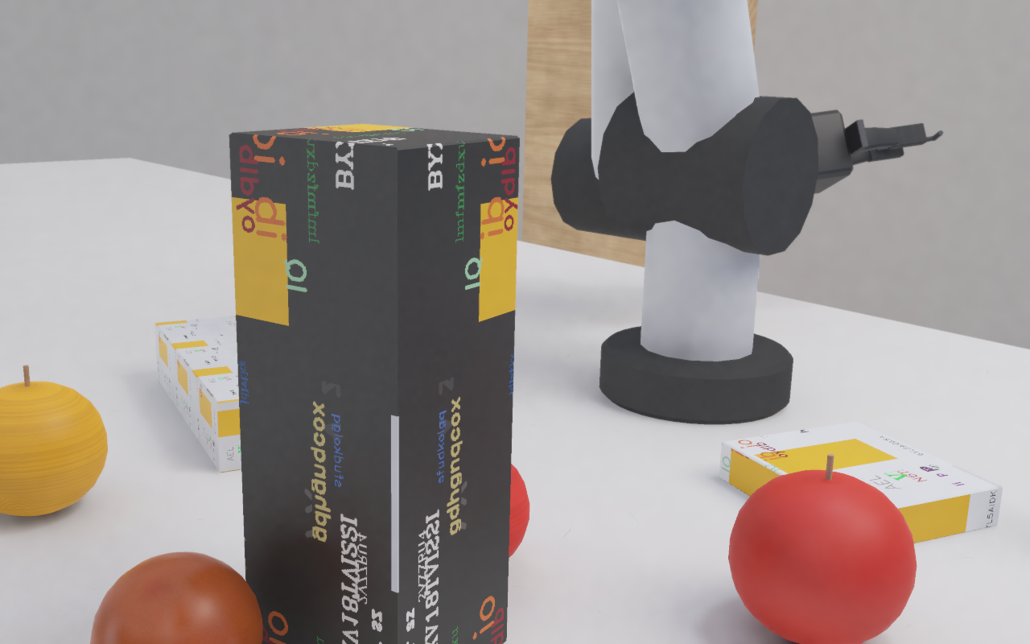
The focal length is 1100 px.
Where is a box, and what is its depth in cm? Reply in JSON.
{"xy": [376, 380], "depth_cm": 35.4}
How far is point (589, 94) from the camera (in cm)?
220.1
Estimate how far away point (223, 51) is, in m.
3.628
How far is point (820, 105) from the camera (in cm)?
293.6
